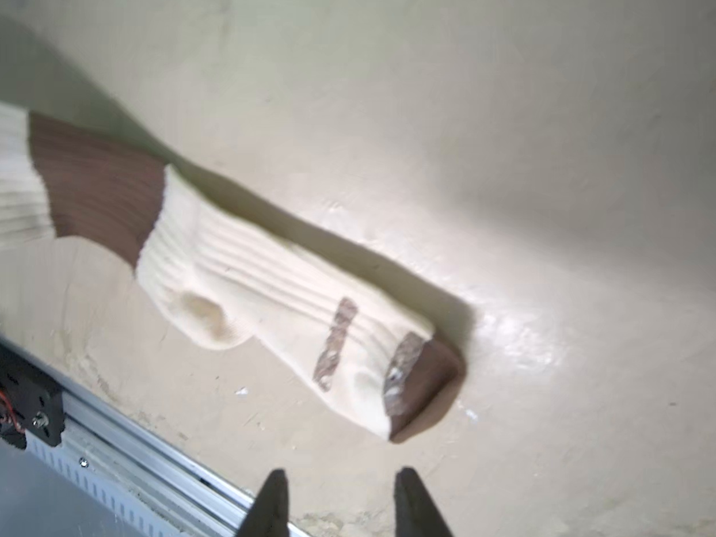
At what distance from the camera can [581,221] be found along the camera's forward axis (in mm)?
136

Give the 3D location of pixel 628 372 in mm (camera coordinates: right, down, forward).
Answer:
(100, 36, 147)

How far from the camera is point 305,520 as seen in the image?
0.249m

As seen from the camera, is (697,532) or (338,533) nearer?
(697,532)

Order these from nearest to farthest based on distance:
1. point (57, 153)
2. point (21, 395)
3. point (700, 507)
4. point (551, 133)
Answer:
1. point (551, 133)
2. point (700, 507)
3. point (57, 153)
4. point (21, 395)

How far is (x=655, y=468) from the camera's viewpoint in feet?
0.512

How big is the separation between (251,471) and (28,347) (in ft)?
0.704

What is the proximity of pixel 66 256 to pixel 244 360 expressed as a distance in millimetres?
140

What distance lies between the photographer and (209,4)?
15.5cm

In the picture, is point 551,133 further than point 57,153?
No

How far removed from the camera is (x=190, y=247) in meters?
0.196

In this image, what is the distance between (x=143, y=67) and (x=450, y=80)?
13.9 cm

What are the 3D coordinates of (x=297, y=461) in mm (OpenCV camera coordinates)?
(-37, 109, 232)

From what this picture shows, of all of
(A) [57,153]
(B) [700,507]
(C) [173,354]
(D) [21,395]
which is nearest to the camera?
(B) [700,507]

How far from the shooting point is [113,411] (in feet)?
0.959

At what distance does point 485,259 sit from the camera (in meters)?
0.151

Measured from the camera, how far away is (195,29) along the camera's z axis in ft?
0.526

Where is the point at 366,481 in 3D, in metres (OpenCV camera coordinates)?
(0.005, 0.112, 0.217)

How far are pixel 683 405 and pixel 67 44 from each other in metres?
0.304

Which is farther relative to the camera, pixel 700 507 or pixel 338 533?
pixel 338 533

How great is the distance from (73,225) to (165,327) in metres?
0.073

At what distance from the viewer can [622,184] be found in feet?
0.420

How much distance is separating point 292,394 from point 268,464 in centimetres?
6.2
